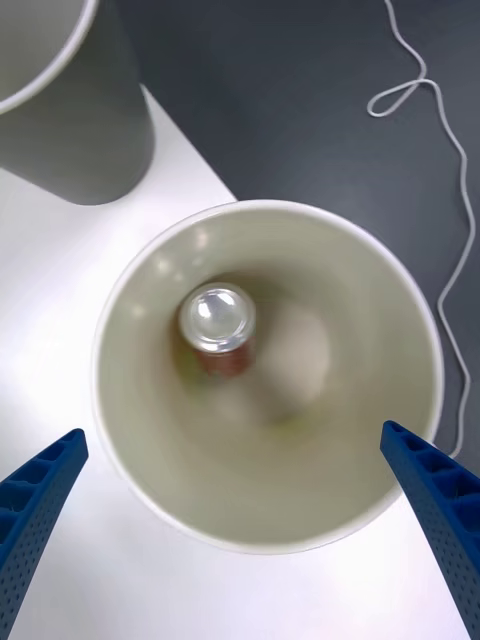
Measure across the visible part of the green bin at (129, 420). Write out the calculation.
Actual size ≈ 20.4 cm
Edge pixels: (178, 522), (354, 226)
Size in pixels = √((354 - 178)² + (522 - 226)²) = 344 px
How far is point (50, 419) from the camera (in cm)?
48.7
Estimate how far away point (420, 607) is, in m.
0.47
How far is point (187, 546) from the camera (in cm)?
47.0
